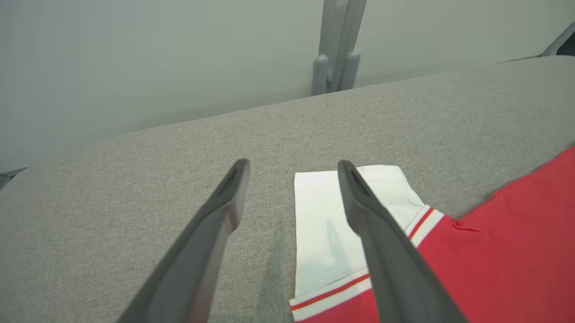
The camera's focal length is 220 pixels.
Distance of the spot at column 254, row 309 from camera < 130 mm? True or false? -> False.
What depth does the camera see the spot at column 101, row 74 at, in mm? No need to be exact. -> 442 mm.
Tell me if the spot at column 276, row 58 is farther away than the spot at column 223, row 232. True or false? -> True.
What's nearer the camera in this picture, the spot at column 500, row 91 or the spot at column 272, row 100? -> The spot at column 500, row 91.
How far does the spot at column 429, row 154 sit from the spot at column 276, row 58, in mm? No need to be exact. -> 413 mm.
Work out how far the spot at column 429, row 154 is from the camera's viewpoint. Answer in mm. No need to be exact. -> 254 mm.
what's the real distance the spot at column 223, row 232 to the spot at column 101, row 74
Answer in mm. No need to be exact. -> 561 mm.
